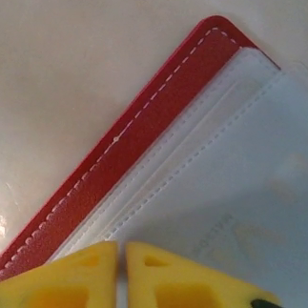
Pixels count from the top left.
> Looking at the wrist feed, should the fingers be moved up or down to point at the card holder at <130, 136>?
Shift up, then it points at the card holder at <130, 136>.
> Give the depth of the card holder at <130, 136> relative to the camera.
It's roughly 99 millimeters from the lens.
> How far do I shift left or right to line up with the card holder at <130, 136>?
About 2 millimeters right, I think.
